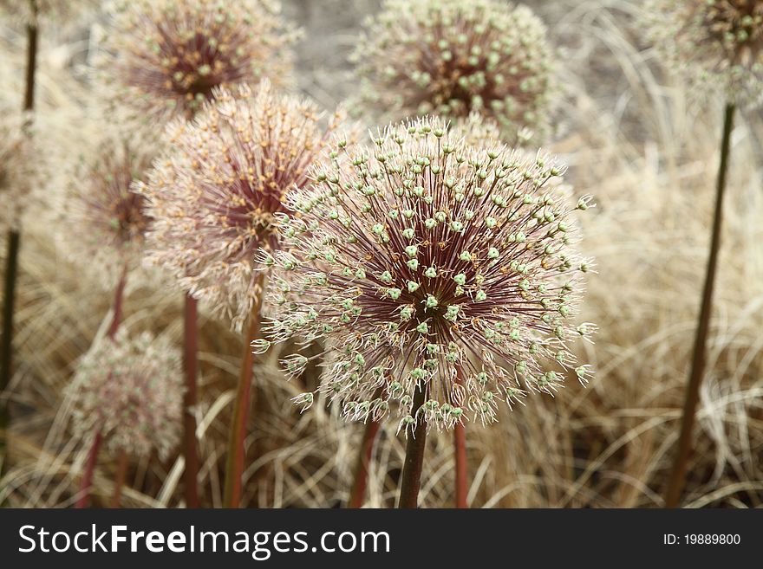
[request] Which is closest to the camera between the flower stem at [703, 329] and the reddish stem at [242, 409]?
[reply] the reddish stem
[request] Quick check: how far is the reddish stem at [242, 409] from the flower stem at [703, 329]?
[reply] 12.1 inches
